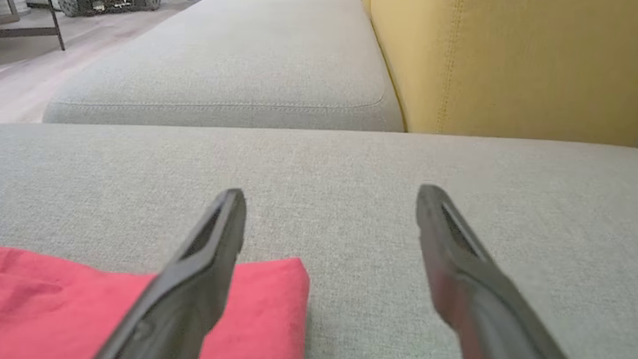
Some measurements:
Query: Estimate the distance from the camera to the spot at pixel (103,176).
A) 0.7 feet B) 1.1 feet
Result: B) 1.1 feet
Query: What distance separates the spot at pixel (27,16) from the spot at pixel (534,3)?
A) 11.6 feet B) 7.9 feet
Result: A) 11.6 feet
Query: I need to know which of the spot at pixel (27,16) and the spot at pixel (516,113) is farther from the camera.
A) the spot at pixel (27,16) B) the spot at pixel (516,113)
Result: A) the spot at pixel (27,16)
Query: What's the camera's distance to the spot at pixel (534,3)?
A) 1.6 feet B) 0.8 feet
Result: A) 1.6 feet
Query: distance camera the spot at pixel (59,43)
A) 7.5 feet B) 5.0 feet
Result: A) 7.5 feet
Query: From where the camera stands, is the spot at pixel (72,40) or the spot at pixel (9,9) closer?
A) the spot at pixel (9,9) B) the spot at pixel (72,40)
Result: B) the spot at pixel (72,40)
